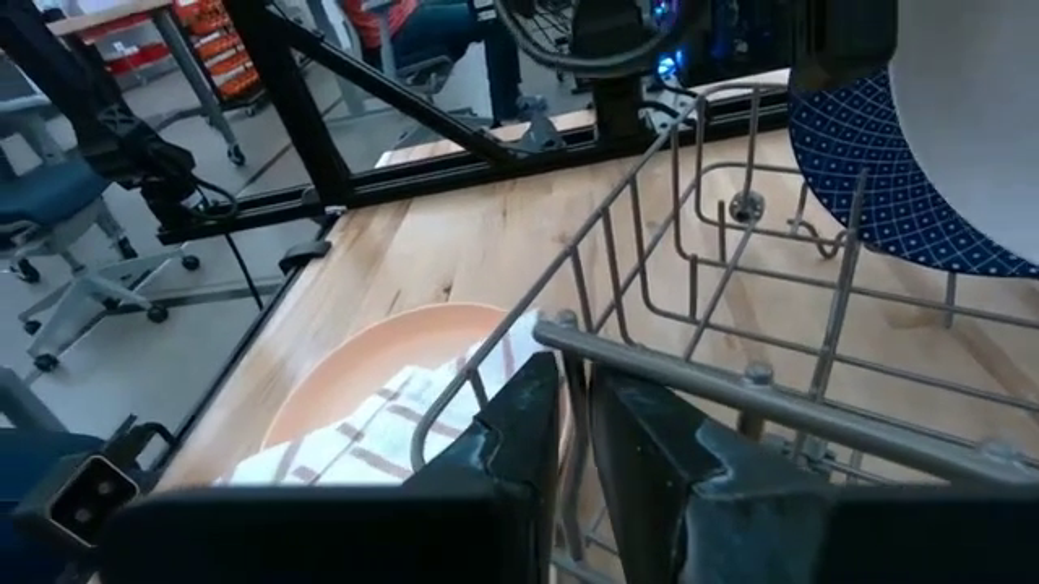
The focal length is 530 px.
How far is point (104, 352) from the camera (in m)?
2.13
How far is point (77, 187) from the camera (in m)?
2.09
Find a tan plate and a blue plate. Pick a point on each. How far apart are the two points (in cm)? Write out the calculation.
Tan plate: pixel (427, 334), depth: about 39.6 cm
Blue plate: pixel (846, 132), depth: about 23.0 cm
Offset across the image: about 23.6 cm
Depth offset = 39.6 - 23.0 = 16.6 cm
Straight-line distance = sqrt(offset across the image^2 + depth offset^2) = sqrt(23.6^2 + 16.6^2) = 28.9 cm
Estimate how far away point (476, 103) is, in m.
2.95
